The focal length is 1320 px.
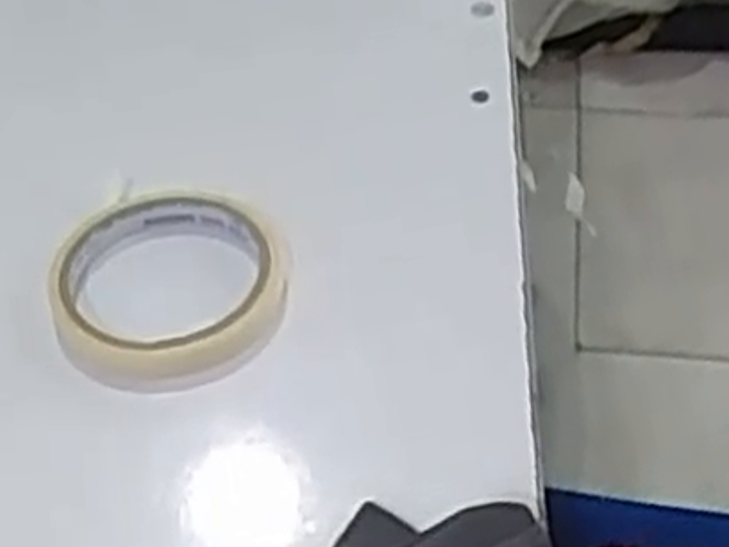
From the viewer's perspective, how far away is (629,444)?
142.1 centimetres

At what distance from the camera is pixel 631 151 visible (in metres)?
1.69

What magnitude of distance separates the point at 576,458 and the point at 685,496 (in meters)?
0.12

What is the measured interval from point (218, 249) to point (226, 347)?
6.3 centimetres

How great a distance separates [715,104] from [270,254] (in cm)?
130.2

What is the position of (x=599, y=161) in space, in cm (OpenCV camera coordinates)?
(29.8, -14.2, 167.7)

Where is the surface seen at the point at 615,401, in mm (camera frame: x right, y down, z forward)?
(269, 136, 1433)

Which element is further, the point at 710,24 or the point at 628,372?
the point at 710,24

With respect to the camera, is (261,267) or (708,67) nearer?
(261,267)

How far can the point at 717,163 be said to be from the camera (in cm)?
169.7

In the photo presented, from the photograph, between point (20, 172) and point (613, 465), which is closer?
point (613, 465)

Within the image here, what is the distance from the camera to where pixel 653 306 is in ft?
5.33

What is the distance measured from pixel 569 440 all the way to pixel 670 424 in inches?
4.45

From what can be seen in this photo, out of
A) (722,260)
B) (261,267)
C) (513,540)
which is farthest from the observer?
(722,260)

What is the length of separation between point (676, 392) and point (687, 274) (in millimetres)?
258

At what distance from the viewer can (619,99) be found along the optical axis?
67.98 inches

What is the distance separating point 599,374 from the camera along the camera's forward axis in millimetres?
1446

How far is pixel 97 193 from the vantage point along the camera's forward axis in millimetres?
1784

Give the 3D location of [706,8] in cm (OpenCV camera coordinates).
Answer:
(44.9, -34.8, 172.9)

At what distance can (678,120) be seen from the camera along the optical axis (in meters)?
1.71

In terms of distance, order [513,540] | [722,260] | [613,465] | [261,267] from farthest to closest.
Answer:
[722,260]
[613,465]
[261,267]
[513,540]

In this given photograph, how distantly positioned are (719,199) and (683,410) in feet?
1.19

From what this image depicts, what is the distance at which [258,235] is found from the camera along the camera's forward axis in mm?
546
